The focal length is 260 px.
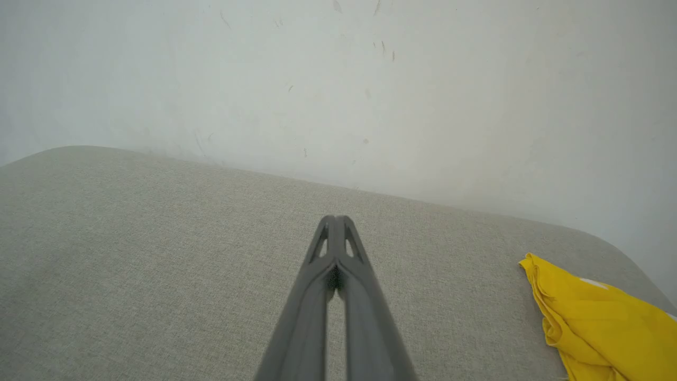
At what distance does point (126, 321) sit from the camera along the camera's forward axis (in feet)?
0.695

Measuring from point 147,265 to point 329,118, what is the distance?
369mm

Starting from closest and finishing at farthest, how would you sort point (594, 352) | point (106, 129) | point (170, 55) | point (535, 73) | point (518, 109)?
point (594, 352)
point (535, 73)
point (518, 109)
point (170, 55)
point (106, 129)

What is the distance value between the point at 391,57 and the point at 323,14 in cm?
12.6

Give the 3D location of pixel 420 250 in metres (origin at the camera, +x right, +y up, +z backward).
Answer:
(0.102, -0.073, -0.318)

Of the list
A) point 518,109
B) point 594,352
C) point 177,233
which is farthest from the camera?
point 518,109

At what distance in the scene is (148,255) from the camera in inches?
10.60

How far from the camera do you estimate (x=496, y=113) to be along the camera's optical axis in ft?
1.415

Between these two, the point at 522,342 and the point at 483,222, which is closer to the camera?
the point at 522,342

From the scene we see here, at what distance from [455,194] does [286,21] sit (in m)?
0.445

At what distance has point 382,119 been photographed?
481 mm

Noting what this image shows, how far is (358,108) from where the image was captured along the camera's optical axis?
0.480 metres

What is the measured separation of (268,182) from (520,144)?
1.443ft

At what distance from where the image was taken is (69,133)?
694 mm

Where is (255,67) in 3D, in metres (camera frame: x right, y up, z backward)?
(-0.151, 0.226, -0.481)

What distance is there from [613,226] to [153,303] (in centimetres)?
75.3

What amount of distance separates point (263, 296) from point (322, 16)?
41.3cm

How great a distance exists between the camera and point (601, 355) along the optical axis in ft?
0.667

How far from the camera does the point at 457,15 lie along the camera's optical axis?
14.55 inches

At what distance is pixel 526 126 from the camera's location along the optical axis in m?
0.431

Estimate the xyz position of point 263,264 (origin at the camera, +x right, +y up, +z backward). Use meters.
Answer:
(-0.076, -0.078, -0.273)

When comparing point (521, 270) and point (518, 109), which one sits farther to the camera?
point (518, 109)

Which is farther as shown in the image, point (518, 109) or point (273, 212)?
point (518, 109)
